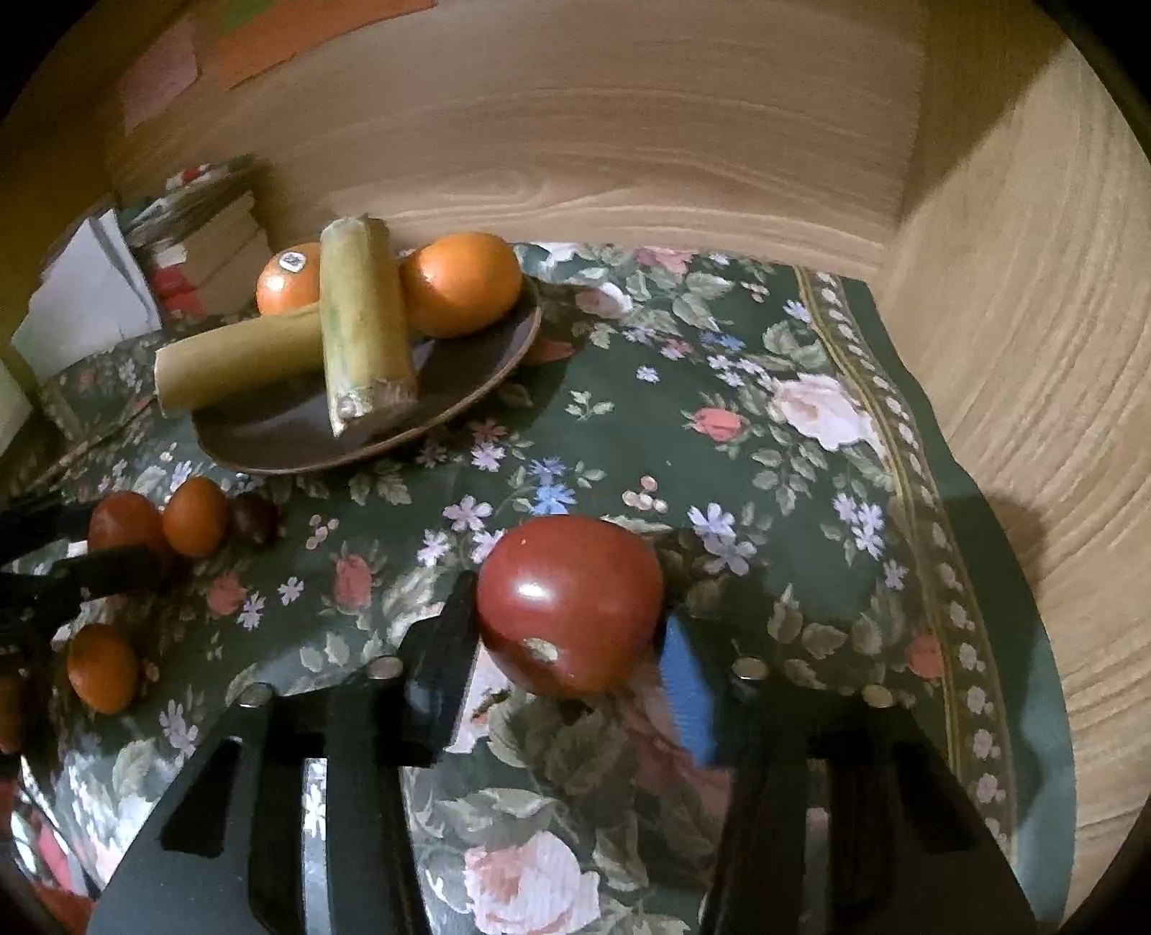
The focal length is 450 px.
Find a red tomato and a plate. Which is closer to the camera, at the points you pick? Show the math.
Red tomato: at (569, 595), depth ≈ 9.2 cm
Plate: at (270, 430), depth ≈ 17.6 cm
Comparison: 9.2 < 17.6
Closer: red tomato
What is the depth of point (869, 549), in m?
0.136
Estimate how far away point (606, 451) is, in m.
0.169
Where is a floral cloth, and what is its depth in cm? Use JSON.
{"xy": [709, 403], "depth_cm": 18.0}
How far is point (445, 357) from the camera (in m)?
0.204
